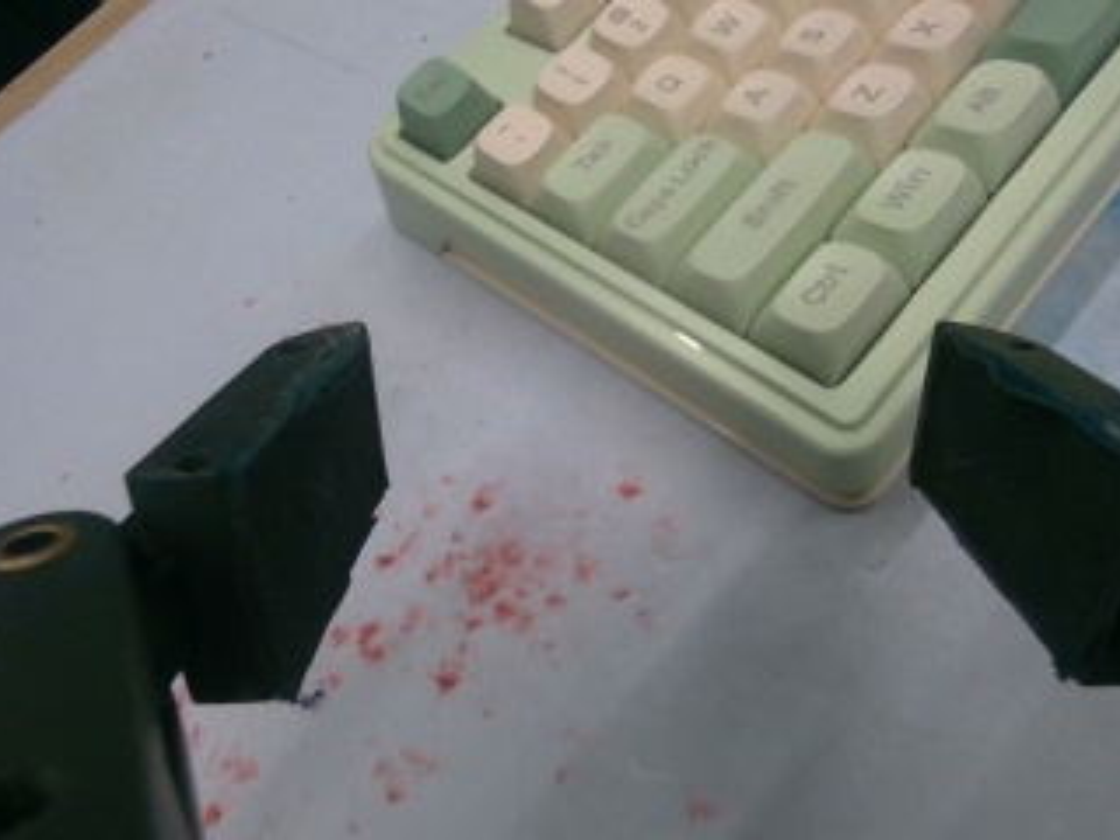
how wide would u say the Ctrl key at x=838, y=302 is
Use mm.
23 millimetres

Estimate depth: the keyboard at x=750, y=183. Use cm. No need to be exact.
14 centimetres

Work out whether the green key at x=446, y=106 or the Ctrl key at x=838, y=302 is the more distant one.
the green key

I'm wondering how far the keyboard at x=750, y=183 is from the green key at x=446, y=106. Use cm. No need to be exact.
7 centimetres

